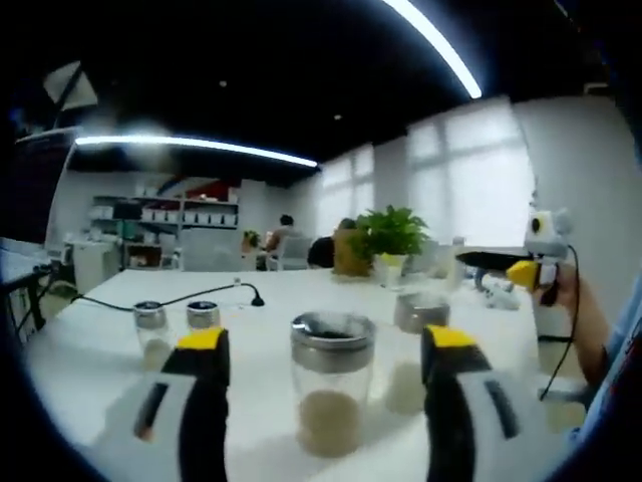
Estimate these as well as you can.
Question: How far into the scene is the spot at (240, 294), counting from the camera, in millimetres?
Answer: Approximately 611 mm.

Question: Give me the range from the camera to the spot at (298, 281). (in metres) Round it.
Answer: 0.92 m.

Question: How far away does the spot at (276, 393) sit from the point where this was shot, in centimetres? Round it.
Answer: I'd estimate 19 cm.

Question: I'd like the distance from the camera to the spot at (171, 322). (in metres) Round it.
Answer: Approximately 0.31 m.

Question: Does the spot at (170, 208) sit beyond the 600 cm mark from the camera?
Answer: no

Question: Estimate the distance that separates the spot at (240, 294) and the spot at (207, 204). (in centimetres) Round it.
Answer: Close to 474 cm.

